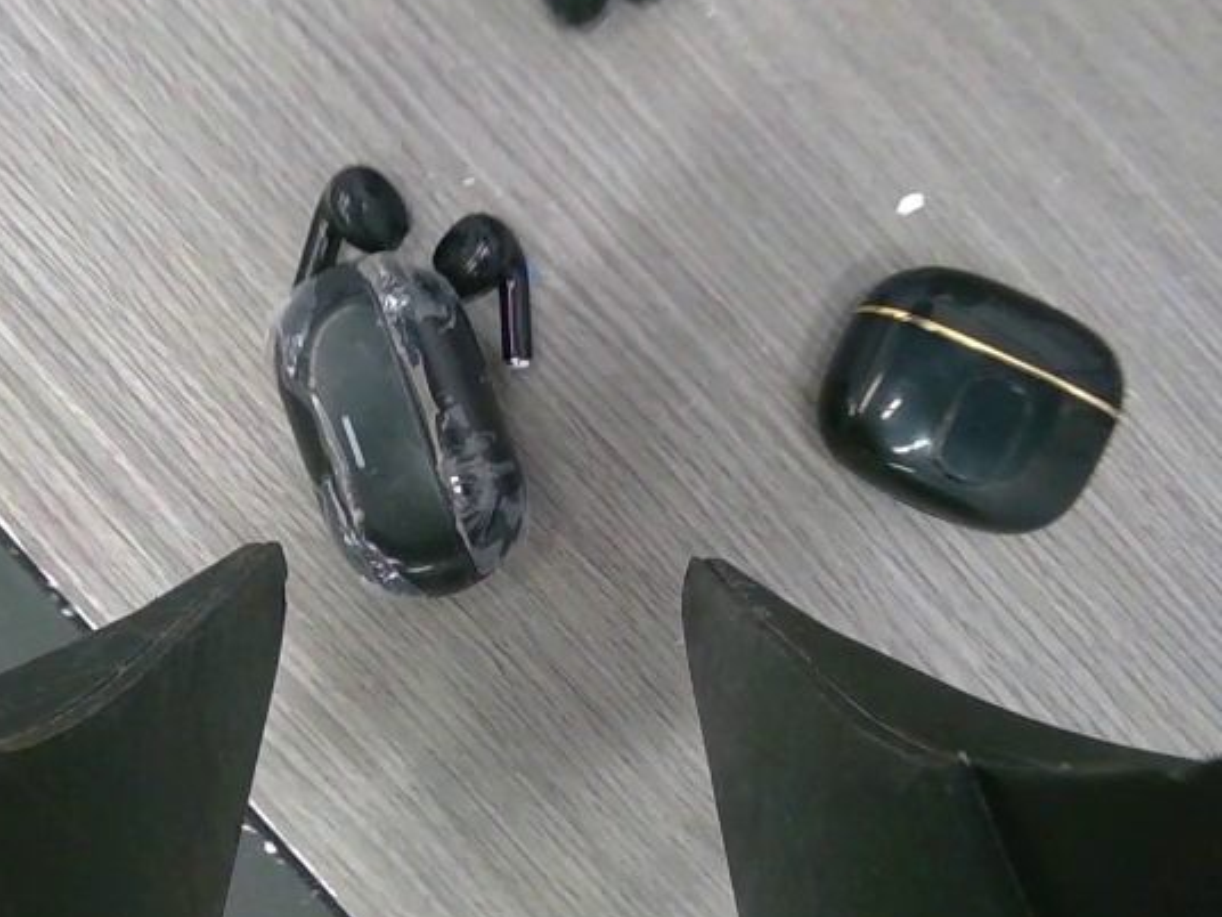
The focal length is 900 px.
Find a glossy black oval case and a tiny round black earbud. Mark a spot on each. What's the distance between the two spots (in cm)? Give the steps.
Glossy black oval case: at (972, 400), depth ≈ 16.2 cm
Tiny round black earbud: at (479, 256), depth ≈ 17.6 cm
Gap across the image ≈ 9.5 cm
Depth gap = 17.6 - 16.2 = 1.4 cm
Distance = √(gap across the image² + depth gap²) = √(9.5² + 1.4²) = 9.6 cm
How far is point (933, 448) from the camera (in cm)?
16.4
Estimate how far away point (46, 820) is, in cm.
7.3
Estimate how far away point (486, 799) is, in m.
0.191
